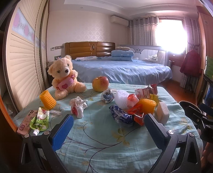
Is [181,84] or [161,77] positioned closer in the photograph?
[161,77]

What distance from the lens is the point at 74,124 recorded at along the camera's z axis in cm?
27.2

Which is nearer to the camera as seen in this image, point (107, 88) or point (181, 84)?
point (107, 88)

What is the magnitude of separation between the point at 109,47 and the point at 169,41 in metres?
2.150

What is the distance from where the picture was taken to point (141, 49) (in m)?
2.120

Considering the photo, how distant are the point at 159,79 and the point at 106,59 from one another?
147.4 centimetres

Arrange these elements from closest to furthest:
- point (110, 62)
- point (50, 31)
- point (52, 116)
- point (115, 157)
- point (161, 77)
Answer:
point (115, 157)
point (52, 116)
point (161, 77)
point (110, 62)
point (50, 31)

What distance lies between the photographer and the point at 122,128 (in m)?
0.253

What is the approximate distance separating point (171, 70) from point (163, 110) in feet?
8.924

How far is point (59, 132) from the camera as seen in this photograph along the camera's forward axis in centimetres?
7.2

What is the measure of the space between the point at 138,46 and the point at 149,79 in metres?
1.686

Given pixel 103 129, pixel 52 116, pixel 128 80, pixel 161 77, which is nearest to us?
pixel 103 129

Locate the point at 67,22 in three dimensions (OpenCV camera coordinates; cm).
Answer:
(-120.0, -197.1, 185.7)

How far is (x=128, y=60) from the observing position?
189.6cm

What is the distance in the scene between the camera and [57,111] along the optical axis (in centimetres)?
32.7

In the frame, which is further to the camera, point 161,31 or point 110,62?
point 161,31

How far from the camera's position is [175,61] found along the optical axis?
190.8 cm

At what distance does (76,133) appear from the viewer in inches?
9.07

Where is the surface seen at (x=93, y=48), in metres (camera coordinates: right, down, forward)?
(-0.437, -1.238, 2.539)

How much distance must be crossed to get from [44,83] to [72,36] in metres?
1.632

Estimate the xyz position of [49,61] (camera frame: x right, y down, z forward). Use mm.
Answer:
(-1633, -735, 1960)

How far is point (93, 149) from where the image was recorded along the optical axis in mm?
179

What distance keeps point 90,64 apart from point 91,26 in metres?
2.059
